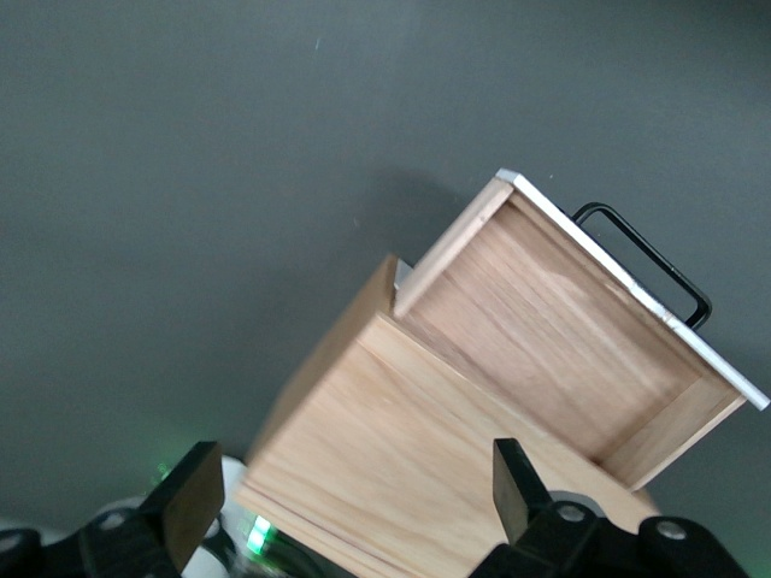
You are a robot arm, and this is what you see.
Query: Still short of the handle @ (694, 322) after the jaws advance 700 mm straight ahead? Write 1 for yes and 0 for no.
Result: 0
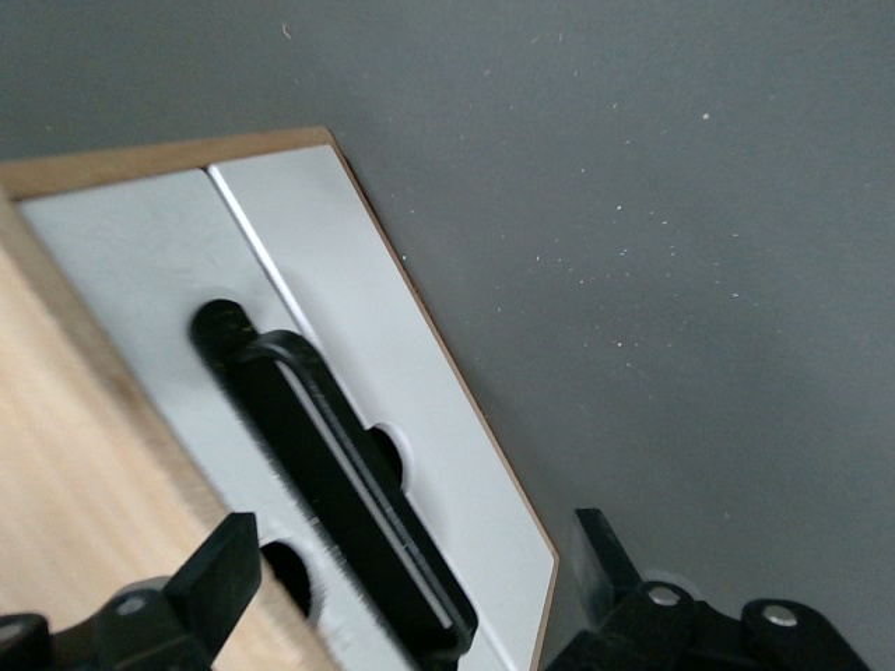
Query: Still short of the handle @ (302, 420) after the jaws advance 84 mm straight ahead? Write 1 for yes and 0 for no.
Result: 0
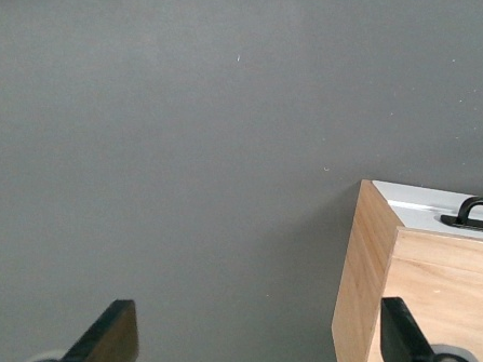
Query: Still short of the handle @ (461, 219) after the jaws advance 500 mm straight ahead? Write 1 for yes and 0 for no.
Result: 0
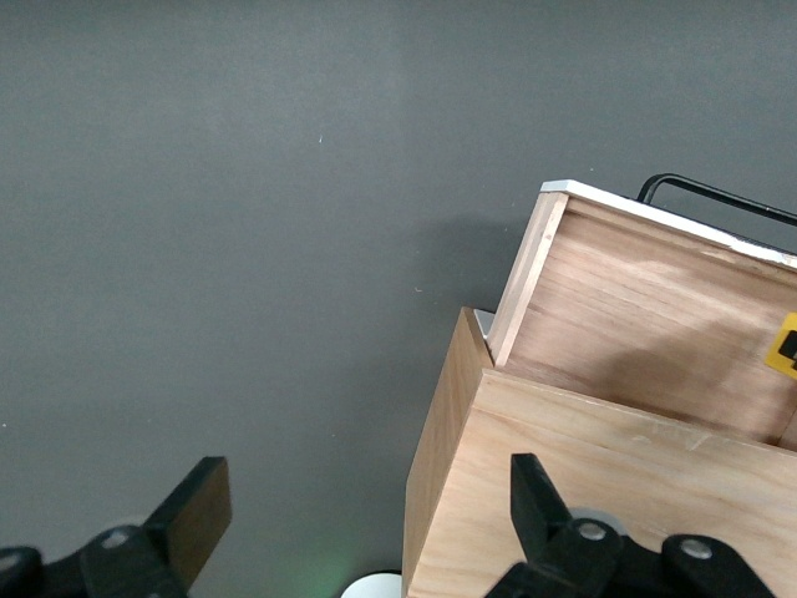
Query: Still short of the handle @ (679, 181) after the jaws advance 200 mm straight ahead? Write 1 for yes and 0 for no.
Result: 1
